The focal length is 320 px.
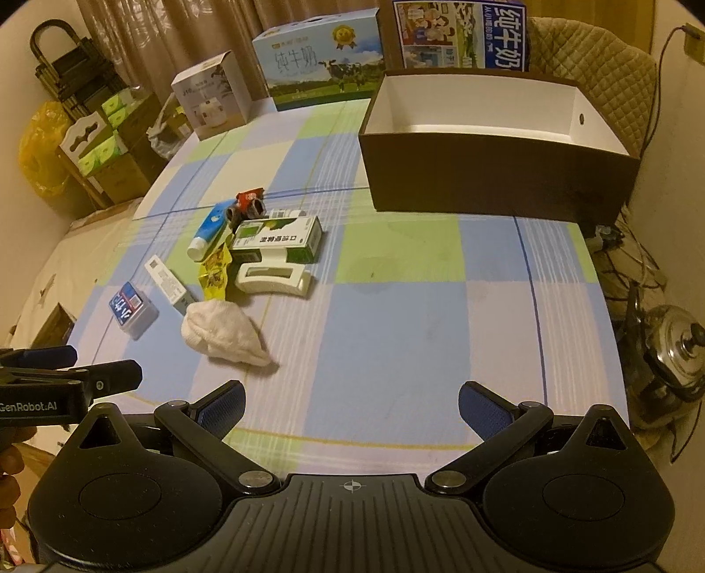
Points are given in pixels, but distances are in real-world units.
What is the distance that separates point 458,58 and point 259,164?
1.599ft

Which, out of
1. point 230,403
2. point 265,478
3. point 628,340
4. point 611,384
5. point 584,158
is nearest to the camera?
point 265,478

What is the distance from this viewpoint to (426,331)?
1.054ft

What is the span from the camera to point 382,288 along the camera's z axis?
0.360 m

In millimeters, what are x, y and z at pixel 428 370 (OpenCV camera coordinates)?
(73, 61, 299)

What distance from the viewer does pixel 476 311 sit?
12.63 inches

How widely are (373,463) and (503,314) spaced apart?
0.630 ft

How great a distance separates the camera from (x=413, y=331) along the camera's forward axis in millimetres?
324

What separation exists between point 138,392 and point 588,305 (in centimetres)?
54.1

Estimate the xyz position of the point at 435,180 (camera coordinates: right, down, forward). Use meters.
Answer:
(0.099, -0.146, 0.362)

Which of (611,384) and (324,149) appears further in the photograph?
(324,149)

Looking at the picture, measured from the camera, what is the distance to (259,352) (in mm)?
312

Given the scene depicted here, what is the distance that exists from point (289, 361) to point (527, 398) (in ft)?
0.777

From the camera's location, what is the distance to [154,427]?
0.243ft

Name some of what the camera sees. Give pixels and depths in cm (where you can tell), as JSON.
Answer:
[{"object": "green-white box", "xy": [277, 238], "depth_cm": 39.5}, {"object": "rolled white cloth", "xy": [222, 334], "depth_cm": 28.7}, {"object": "blue tube", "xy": [206, 233], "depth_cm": 45.4}, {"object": "open brown box", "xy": [498, 176], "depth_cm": 33.2}, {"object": "white hair clip", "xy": [273, 280], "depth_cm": 36.1}, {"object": "metal pot", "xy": [674, 352]}]

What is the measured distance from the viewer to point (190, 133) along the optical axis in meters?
1.089

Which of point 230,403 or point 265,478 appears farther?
point 230,403

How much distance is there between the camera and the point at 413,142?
1.058 feet
